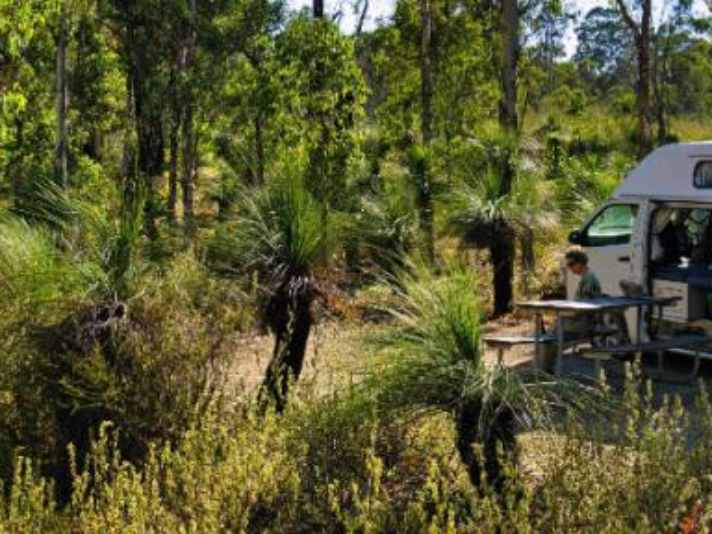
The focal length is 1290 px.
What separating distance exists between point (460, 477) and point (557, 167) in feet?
58.8

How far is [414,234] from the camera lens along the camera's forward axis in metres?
16.3

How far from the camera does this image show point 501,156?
55.3 ft

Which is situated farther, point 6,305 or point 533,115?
point 533,115

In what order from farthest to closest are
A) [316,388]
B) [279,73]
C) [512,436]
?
[279,73] → [316,388] → [512,436]

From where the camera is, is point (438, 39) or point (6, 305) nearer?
point (6, 305)

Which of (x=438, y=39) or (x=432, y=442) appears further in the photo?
(x=438, y=39)

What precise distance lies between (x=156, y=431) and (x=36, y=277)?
110cm

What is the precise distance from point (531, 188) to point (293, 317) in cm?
913

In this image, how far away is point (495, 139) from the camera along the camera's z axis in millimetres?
17427

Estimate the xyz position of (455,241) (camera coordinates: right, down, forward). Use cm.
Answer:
(144, -36, 1870)

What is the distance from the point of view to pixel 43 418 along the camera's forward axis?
7.26 meters

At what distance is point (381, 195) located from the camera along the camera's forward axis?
17.8m

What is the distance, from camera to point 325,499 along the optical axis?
618 cm

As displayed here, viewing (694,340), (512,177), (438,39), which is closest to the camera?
(694,340)

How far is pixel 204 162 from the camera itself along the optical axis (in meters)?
41.7

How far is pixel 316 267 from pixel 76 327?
1.69m

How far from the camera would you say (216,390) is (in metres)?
7.70

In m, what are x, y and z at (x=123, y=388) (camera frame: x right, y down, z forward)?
(-1.26, 0.66, 7.12)

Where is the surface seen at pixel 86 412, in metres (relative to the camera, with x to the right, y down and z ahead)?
(-1.52, 0.82, 7.40)

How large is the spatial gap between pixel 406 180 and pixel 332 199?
9.78 meters

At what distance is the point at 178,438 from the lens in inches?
282

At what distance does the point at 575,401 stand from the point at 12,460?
313 cm
